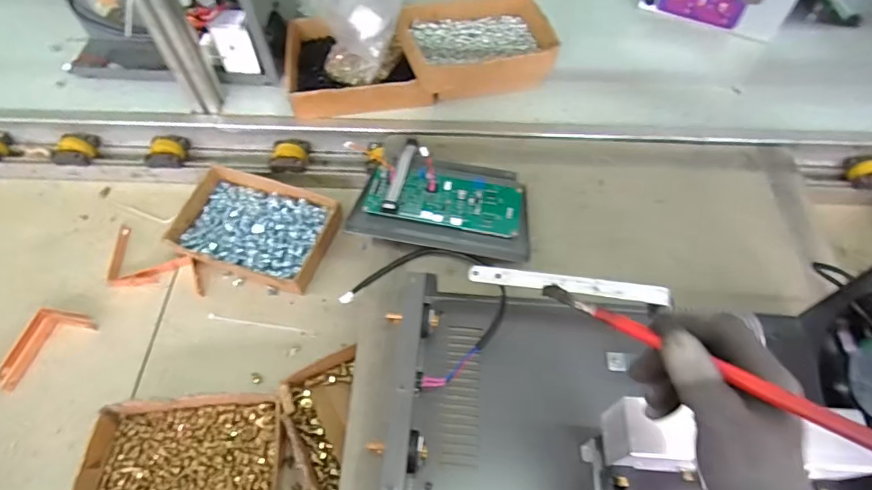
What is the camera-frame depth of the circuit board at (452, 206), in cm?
65.5
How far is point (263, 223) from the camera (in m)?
0.72
